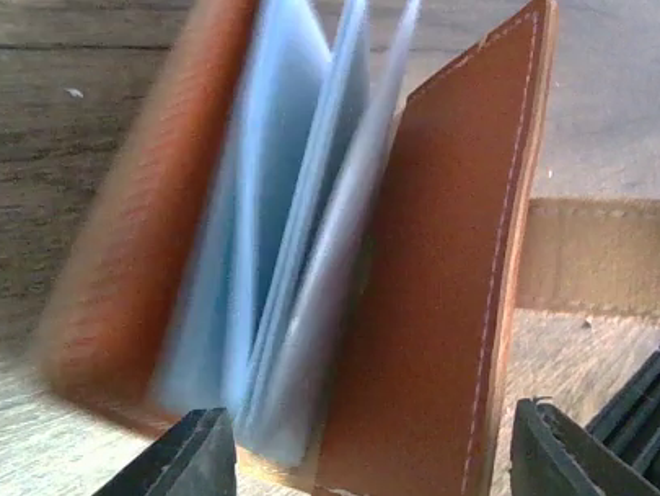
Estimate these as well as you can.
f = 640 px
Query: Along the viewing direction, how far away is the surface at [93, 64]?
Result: 0.134m
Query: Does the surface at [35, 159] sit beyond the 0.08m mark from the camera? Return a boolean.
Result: True
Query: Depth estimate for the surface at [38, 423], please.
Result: 0.127m
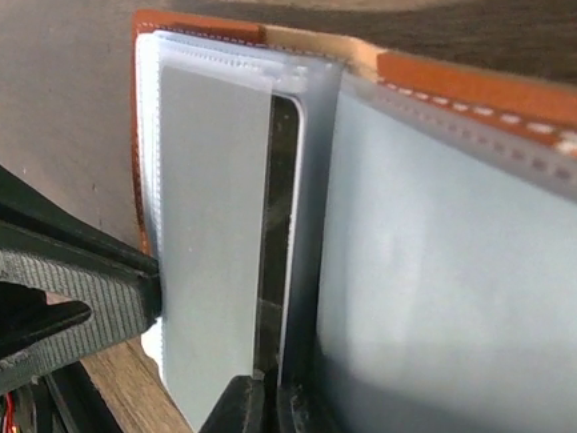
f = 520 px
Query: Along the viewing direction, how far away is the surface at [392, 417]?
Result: 0.076m
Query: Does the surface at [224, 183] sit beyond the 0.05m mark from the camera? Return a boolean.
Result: True
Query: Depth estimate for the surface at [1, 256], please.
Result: 0.123m
